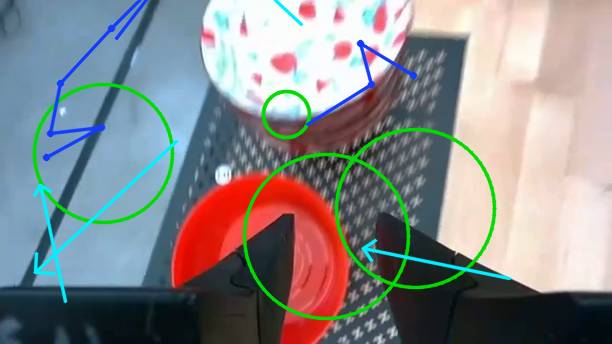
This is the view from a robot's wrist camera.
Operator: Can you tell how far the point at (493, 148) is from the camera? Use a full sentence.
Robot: The z-distance from the camera to the point at (493, 148) is 39.4 cm.
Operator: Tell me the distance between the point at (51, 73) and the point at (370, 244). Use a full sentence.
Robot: A straight line from the point at (51, 73) to the point at (370, 244) would be 104.5 cm long.
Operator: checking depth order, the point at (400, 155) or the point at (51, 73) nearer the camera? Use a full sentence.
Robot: Comparing how far the point at (400, 155) and the point at (51, 73) are from the camera, the nearer is the point at (400, 155).
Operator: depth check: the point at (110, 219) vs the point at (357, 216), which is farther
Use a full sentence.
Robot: Of the point at (110, 219) and the point at (357, 216), the camera is farther from the point at (110, 219).
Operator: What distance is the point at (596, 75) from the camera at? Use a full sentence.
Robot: Looking through the camera, the point at (596, 75) is about 39.9 cm away.
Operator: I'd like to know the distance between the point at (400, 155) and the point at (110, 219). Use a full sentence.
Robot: The segment joining the point at (400, 155) and the point at (110, 219) has a length of 54.3 cm.
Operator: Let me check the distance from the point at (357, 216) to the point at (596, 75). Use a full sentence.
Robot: The Euclidean distance from the point at (357, 216) to the point at (596, 75) measures 40.4 cm.
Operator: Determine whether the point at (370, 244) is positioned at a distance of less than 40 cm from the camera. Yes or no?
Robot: yes
